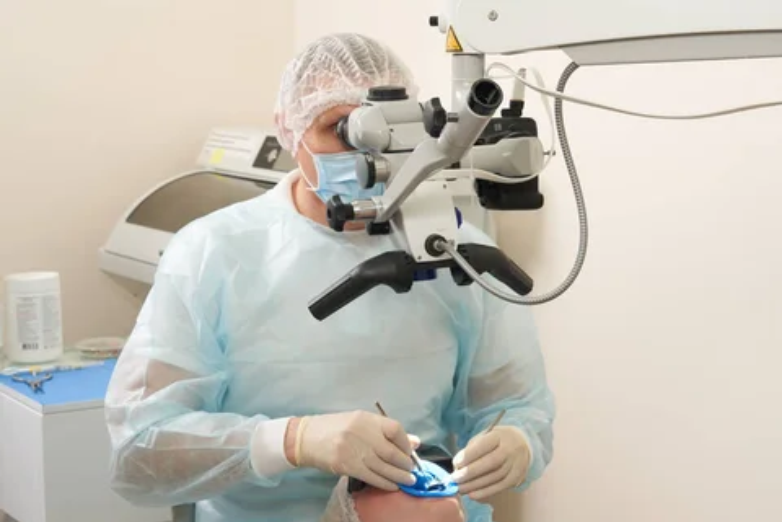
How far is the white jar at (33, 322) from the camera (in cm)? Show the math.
Edge pixels: (32, 271), (35, 363)
Actual span ≈ 18.9 cm
Span in the image = √((35 - 32)² + (363 - 271)²) = 92 px
Focal length ≈ 1230 px
Depth = focal length × actual span / span in the image = 1230 × 18.9 / 92 = 252.7 cm
